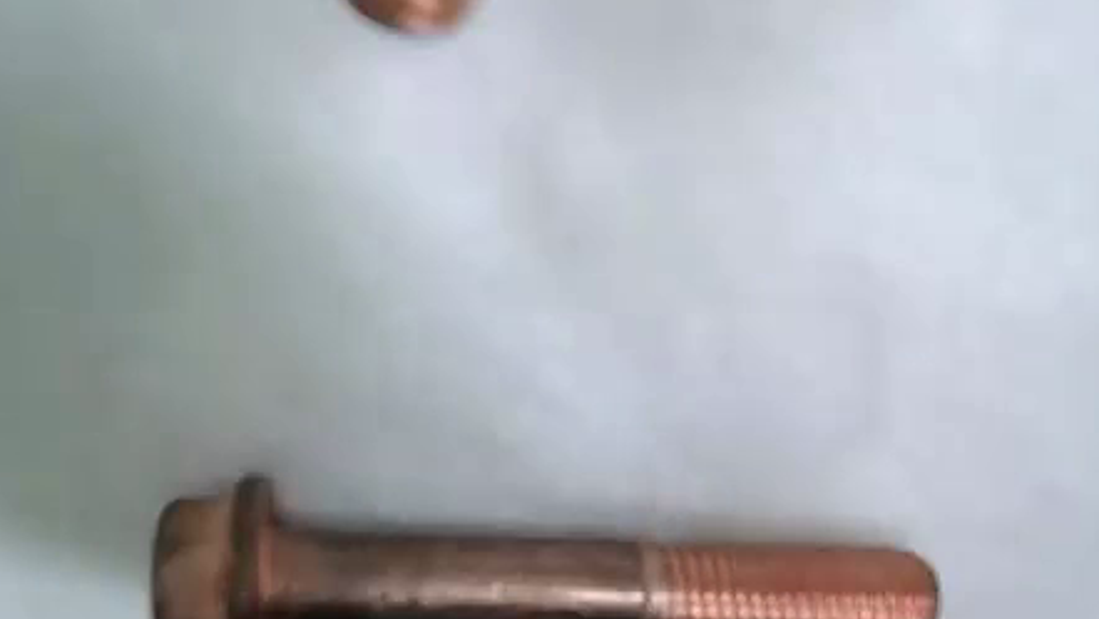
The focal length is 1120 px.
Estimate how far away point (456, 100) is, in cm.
9.1
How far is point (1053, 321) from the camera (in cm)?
10.3
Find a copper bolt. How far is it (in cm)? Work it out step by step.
Pixel: (538, 587)
Opposite edges: (152, 577), (936, 577)
Size in pixels = 936 - 152 = 784 px
Actual size ≈ 8.2 cm
Distance from the camera = focal length · actual size / size in pixels = 1120 · 8.2 / 784 = 11.7 cm
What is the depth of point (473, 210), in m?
0.097
